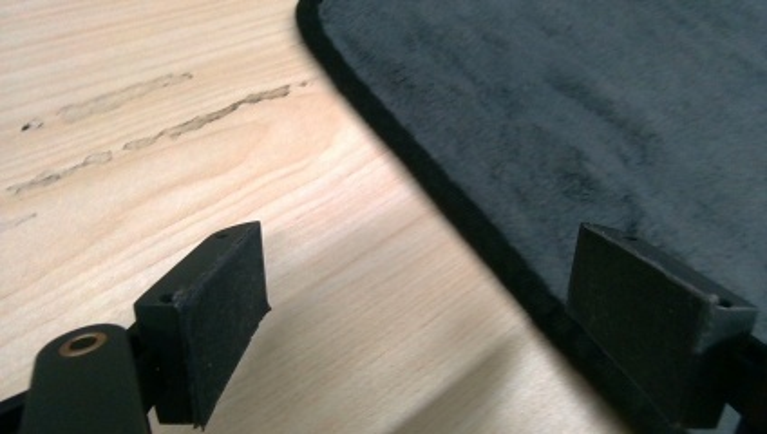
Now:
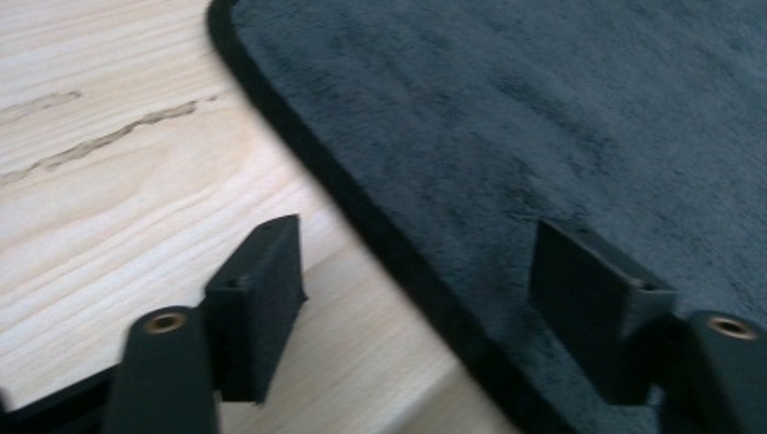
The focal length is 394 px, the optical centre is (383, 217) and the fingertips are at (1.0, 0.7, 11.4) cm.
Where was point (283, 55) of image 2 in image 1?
[363, 48]
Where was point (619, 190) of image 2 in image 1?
[663, 180]
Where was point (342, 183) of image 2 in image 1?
[422, 160]
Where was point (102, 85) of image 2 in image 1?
[208, 69]
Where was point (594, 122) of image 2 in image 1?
[640, 119]
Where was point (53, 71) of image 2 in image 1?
[167, 55]
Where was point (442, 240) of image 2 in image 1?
[510, 212]
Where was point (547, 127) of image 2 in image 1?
[597, 122]
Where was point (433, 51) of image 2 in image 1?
[494, 51]
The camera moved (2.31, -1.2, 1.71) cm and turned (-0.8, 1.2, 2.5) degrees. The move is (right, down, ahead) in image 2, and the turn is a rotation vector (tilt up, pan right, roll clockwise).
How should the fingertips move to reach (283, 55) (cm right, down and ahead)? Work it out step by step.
In image 1: (363, 48)
Lens distortion: small
With the camera's turn undone = (363, 48) rotated by (0.8, -1.2, -2.5) degrees = (347, 42)
Shift in x = 347 - 283 = 64 px
Pixels from centre = 347 - 383 = -36 px
Depth = (focal length × move right - pixels from centre × move ahead) / shift = (394 × 2.31 - (-36) × 1.71) / 64 = (910.14 - (-61.56)) / 64 = 971.7 / 64 = 15.2 cm
Right of the camera = (x - centre x) × depth / focal length = (283 - 383) × 15.2 / 394 = -3.9 cm
Down from the camera = (y - centre y) × depth / focal length = (55 - 217) × 15.2 / 394 = -6.2 cm
From the fingertips = (right, down, depth) - fingertips = (-3.9, -6.2, 15.2) - (1.0, 0.7, 11.4) = (-4.9, -6.9, 3.8) cm
Between the fingers? no
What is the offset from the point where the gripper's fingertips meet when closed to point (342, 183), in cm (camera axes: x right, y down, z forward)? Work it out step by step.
In image 1: (422, 160)
Lens distortion: small
With the camera's turn undone = (422, 160) rotated by (0.8, -1.2, -2.5) degrees = (411, 153)
Shift in x = 411 - 342 = 69 px
Pixels from centre = 411 - 383 = 28 px
Depth = (focal length × move right - pixels from centre × move ahead) / shift = (394 × 2.31 - 28 × 1.71) / 69 = (910.14 - 47.88) / 69 = 862.26 / 69 = 12.5 cm
Right of the camera = (x - centre x) × depth / focal length = (342 - 383) × 12.5 / 394 = -1.3 cm
Down from the camera = (y - centre y) × depth / focal length = (183 - 217) × 12.5 / 394 = -1.1 cm
From the fingertips = (right, down, depth) - fingertips = (-1.3, -1.1, 12.5) - (1.0, 0.7, 11.4) = (-2.3, -1.8, 1.1) cm
Between the fingers? no
